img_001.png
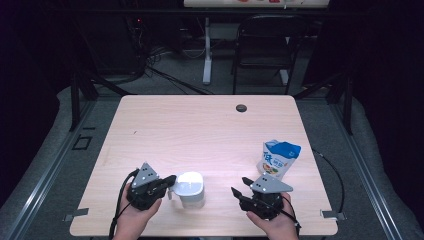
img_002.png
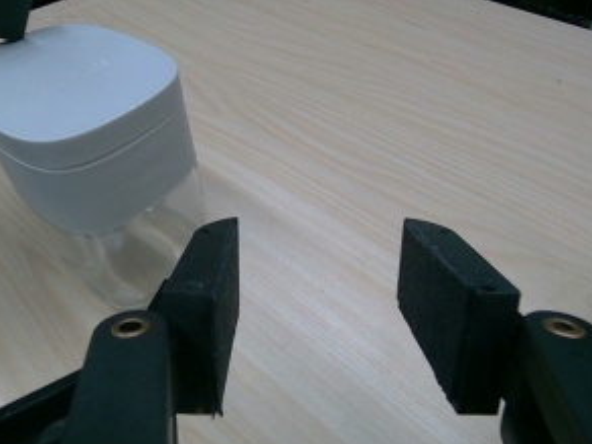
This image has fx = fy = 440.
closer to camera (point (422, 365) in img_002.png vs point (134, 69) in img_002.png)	Point (134, 69) in img_002.png
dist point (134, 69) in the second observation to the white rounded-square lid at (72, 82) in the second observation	2.5 cm
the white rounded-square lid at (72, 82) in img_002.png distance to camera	17.0 cm
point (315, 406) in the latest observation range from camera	20.2 cm
